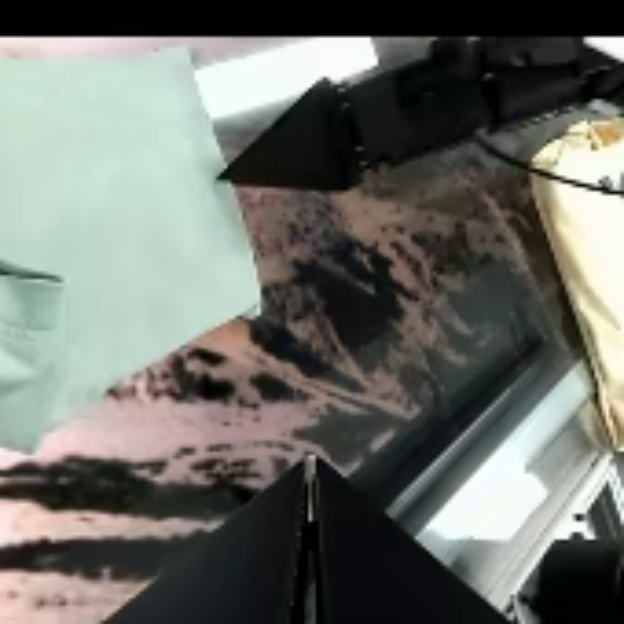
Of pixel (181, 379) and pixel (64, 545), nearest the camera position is pixel (64, 545).
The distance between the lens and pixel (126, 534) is 46.4 centimeters.
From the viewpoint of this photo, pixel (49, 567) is 42.7 centimeters away.
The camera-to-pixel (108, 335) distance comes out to 47.6 centimeters.
